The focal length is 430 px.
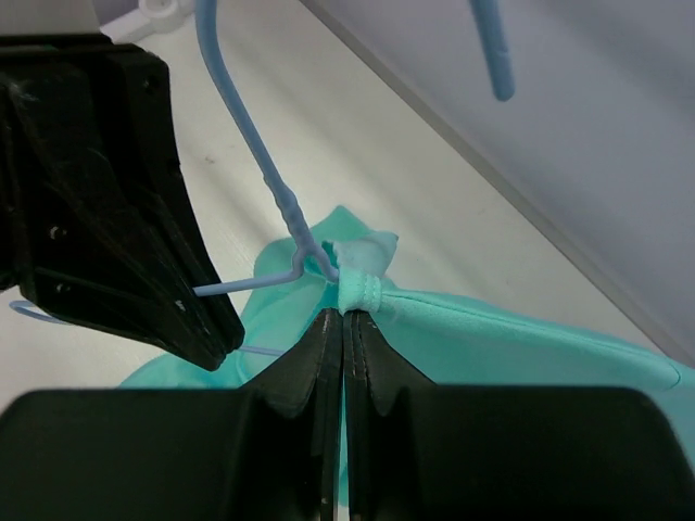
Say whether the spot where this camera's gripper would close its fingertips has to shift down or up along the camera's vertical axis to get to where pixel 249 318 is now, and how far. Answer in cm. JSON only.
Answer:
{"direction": "down", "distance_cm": 4.8}

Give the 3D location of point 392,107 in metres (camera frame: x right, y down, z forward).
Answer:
(0.073, -0.225, 0.636)

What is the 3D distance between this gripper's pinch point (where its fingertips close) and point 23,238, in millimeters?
119

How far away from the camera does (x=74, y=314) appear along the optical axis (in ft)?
0.57

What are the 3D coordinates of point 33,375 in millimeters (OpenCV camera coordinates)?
(-330, 123, 449)

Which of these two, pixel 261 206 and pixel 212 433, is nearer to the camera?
pixel 212 433

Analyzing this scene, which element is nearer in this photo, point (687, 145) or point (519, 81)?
point (687, 145)

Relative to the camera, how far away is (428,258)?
0.55 meters

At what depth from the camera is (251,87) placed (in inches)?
24.44

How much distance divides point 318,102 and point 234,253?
0.26 metres

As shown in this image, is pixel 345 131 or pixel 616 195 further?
pixel 345 131

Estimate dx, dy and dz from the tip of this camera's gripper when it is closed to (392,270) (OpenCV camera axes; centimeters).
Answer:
(6.1, -0.6, 38.9)

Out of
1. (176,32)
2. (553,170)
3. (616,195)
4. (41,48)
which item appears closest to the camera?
(41,48)

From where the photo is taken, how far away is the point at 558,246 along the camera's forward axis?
580 mm

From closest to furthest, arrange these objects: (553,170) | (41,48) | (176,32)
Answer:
(41,48), (553,170), (176,32)

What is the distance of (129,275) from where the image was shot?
16.2 centimetres

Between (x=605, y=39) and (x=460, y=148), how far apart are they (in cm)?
23.2

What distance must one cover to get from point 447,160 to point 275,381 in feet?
1.89

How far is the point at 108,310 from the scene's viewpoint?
0.18 meters

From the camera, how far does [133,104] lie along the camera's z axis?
6.11 inches

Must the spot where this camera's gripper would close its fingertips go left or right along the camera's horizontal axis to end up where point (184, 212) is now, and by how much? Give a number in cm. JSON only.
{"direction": "left", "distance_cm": 6.6}

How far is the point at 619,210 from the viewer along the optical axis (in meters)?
0.51

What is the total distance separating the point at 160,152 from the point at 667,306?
1.990ft

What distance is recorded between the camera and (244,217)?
0.54 meters

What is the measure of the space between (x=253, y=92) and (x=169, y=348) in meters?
0.52

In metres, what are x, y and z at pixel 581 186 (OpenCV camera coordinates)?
(0.296, -0.090, 0.528)

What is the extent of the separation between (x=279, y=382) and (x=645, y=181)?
0.52 meters
